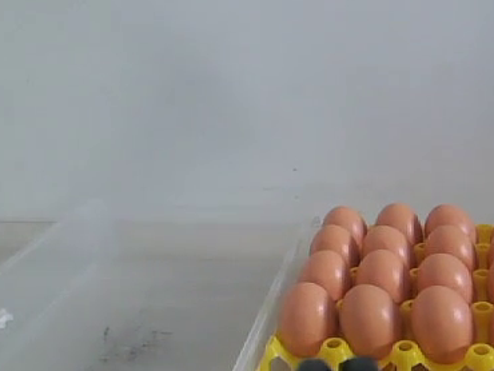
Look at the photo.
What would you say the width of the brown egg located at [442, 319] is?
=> Approximately 39 millimeters.
